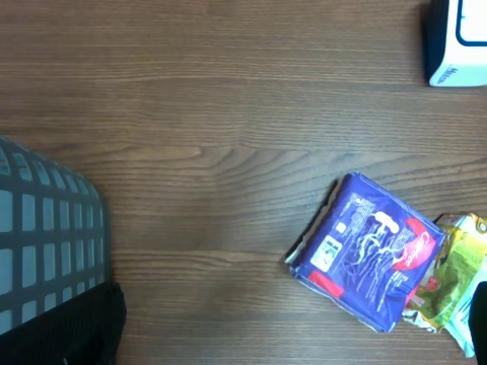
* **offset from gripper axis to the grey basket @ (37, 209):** Left 7.2 in, down 1.8 in.
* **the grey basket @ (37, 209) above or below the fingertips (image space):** Above.
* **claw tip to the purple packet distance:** 10.2 in.
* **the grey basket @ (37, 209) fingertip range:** 9.0 in.
